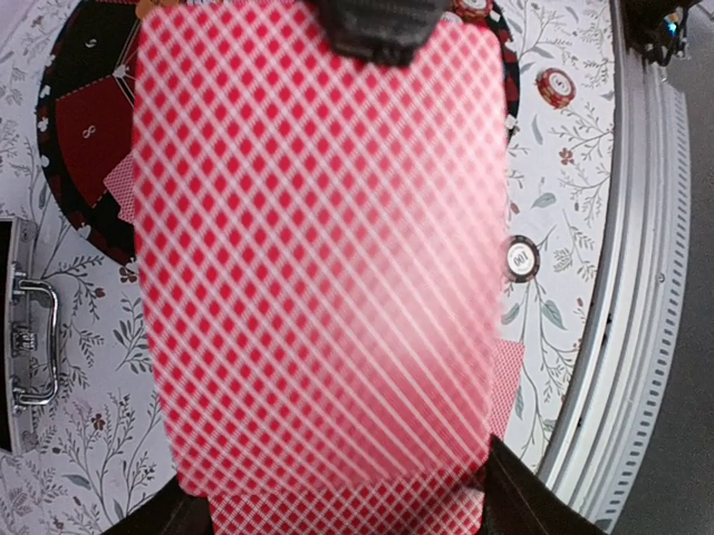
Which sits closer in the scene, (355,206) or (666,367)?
(355,206)

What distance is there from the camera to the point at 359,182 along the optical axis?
0.061m

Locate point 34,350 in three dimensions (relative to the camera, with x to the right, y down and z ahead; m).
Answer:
(-0.279, 0.077, 0.244)

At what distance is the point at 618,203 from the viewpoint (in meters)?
0.313

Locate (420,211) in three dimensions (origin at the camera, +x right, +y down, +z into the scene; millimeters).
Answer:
(11, -9, 63)

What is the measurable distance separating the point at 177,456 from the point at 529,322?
29.0cm

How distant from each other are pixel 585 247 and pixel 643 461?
0.807 ft

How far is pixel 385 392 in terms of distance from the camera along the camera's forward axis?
69mm

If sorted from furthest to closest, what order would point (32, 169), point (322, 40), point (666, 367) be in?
point (666, 367), point (32, 169), point (322, 40)

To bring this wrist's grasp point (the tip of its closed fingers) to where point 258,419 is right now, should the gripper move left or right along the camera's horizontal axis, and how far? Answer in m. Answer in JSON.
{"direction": "left", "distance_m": 0.018}

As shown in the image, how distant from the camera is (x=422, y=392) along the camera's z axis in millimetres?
70

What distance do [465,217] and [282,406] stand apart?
47 mm

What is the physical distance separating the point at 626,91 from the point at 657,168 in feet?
0.319

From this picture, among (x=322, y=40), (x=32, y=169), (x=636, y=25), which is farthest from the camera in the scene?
(x=636, y=25)

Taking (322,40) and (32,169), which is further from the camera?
(32,169)

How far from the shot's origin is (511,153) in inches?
12.02

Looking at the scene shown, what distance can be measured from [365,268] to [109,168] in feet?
0.985

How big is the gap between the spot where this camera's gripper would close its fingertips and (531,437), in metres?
0.259

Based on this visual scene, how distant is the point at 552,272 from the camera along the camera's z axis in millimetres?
297

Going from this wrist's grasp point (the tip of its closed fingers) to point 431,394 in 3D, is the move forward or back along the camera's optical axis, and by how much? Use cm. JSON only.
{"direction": "back", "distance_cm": 2.3}

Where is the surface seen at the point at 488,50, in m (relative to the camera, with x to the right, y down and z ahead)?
(0.024, -0.038, 0.059)

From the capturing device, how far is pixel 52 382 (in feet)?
0.778

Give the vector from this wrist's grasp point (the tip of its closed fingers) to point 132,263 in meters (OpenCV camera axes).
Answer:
(-0.172, -0.051, 0.167)

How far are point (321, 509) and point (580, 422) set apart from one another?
32.6cm

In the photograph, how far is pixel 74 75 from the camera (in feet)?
0.893

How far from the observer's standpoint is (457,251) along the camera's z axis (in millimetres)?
66
